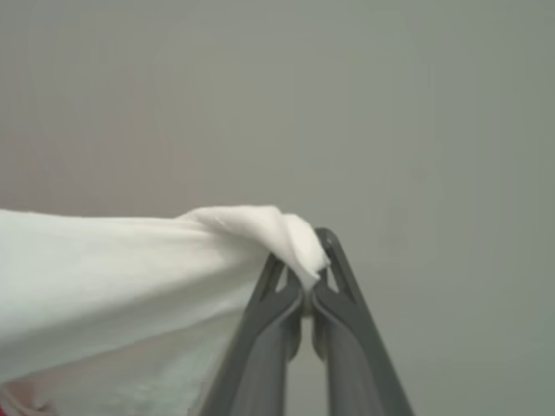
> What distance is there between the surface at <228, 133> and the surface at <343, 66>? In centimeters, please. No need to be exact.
The distance is about 8 cm.
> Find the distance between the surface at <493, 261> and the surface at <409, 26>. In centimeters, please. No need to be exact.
Estimated: 16 cm.
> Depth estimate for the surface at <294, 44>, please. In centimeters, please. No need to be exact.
Maybe 22 cm.
